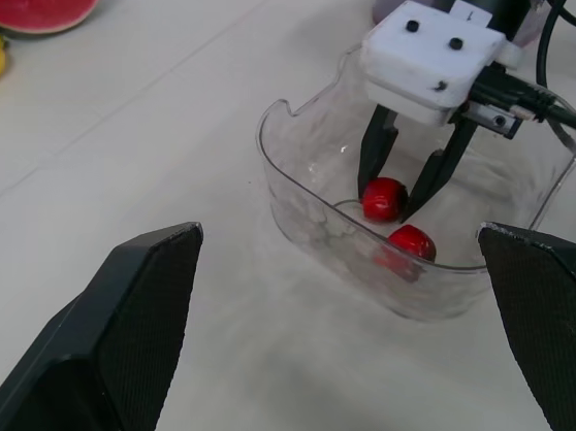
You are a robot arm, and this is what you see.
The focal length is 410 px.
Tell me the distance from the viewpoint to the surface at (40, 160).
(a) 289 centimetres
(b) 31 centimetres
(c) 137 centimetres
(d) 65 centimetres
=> b
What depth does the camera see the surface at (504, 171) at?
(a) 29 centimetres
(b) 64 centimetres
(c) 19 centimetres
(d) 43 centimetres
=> a
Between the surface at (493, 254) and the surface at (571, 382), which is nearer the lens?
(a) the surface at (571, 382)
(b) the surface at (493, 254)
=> a
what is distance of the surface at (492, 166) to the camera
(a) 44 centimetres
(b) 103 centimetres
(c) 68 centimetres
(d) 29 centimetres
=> d
